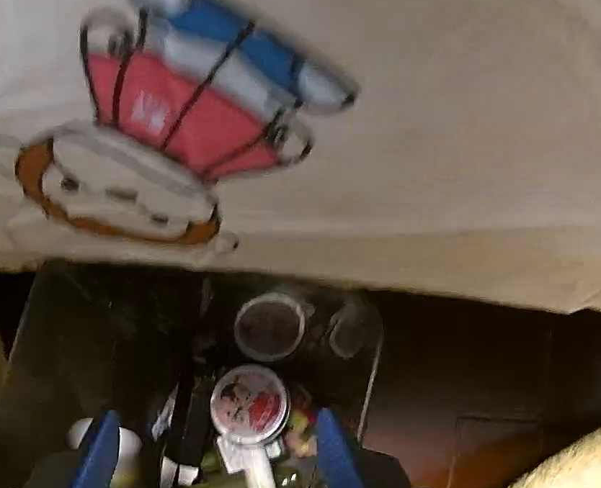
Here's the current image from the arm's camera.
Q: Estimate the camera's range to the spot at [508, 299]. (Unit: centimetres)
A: 16.0
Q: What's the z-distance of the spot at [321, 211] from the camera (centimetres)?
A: 12.2
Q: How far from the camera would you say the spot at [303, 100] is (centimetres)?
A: 8.7
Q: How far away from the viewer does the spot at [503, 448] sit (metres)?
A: 0.274
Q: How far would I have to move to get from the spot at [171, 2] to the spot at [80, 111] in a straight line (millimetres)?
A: 41
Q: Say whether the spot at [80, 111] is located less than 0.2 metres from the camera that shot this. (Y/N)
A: Y
